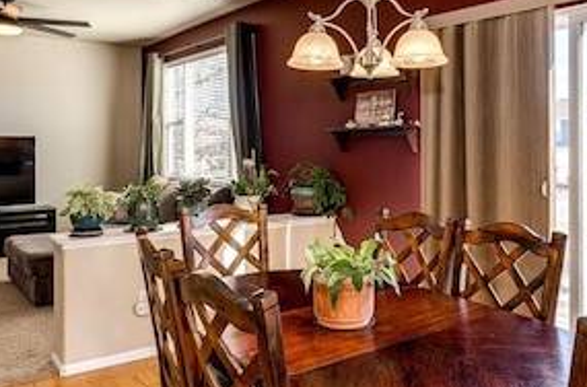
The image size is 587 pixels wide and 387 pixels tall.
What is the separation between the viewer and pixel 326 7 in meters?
4.38

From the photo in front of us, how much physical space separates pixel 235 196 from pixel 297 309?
2332 millimetres

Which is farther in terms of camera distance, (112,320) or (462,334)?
(112,320)

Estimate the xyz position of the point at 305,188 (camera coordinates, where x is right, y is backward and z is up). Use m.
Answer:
(0.09, -4.28, 0.04)

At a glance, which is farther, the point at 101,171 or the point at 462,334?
the point at 101,171

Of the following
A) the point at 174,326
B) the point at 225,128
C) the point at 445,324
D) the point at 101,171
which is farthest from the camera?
the point at 101,171

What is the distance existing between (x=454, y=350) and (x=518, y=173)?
5.49 feet

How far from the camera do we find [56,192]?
723cm

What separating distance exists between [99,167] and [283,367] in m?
6.82

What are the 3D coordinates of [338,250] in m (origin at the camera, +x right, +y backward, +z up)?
(0.14, -1.83, -0.18)

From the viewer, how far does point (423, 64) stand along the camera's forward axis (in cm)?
193

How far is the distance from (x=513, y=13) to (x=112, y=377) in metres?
2.98

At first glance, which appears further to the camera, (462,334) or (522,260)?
(522,260)

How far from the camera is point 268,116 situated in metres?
5.07

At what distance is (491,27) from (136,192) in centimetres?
237

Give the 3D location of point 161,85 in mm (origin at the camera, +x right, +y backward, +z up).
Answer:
(-1587, -6814, 1305)

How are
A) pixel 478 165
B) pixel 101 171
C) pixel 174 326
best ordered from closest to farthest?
pixel 174 326, pixel 478 165, pixel 101 171

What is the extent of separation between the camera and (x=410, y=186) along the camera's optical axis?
377 cm

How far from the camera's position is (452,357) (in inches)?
62.8

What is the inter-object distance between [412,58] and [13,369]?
2927 mm

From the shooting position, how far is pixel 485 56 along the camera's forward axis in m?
3.18

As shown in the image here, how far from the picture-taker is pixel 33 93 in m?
6.96

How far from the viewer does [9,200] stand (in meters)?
6.60
